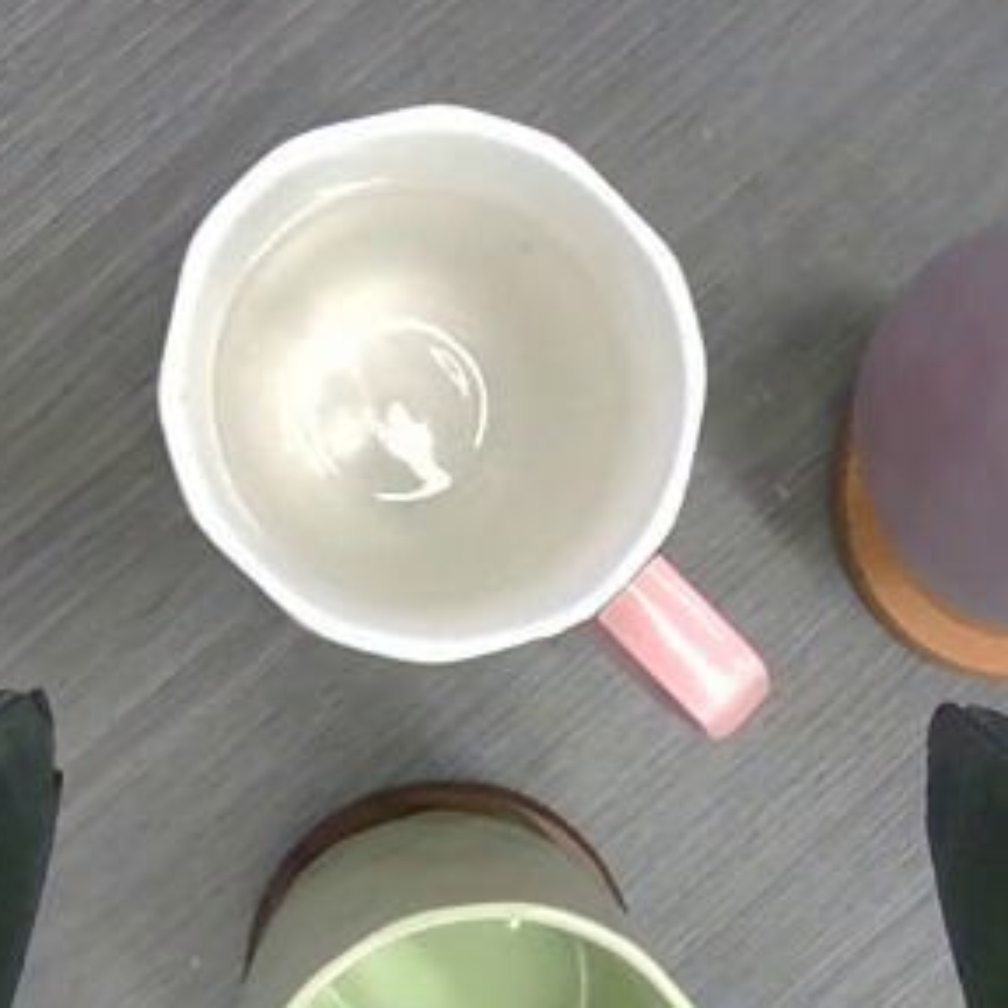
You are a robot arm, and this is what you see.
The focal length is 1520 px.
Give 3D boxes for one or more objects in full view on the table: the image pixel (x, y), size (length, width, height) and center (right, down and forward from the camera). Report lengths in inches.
1. white mug: [432, 383], [3.9, 3.3, 4.7], [-0.3, -0.6, 11.4] in

